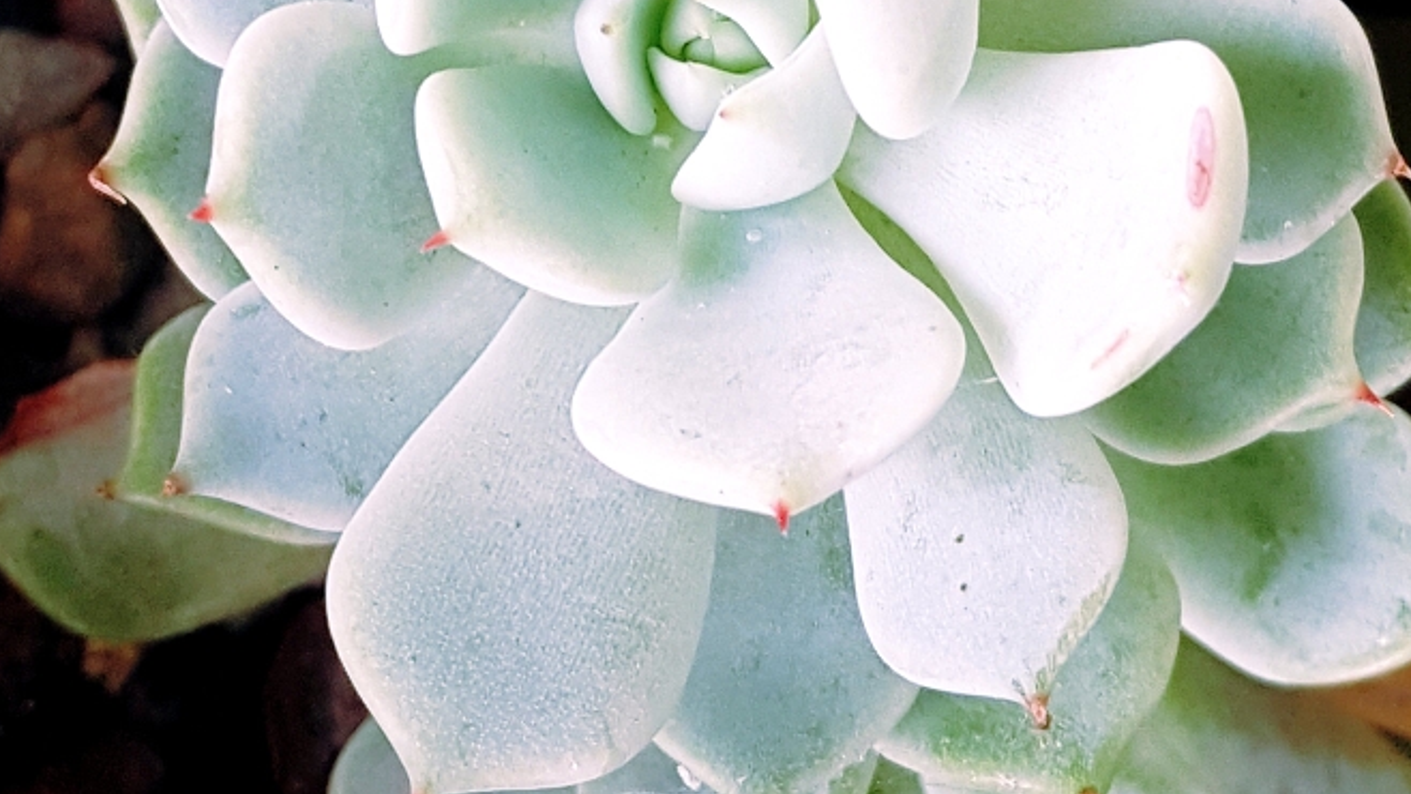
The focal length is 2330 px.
narrower than 10 millimeters, the leaf with powdery coating at (517, 582)? (yes/no)
Answer:
no
narrower than 22 millimeters, the small stone at (65, 228)? (yes/no)
Answer:
yes
Given the leaf with powdery coating at (517, 582) and the small stone at (65, 228), return the one farther from the camera.
Answer:
the small stone
longest dimension the small stone at (65, 228)
Report lengths in millimeters.
Answer:
17 millimeters
Distance, the leaf with powdery coating at (517, 582) to the small stone at (65, 228) in millimeters?
Answer:
64 millimeters
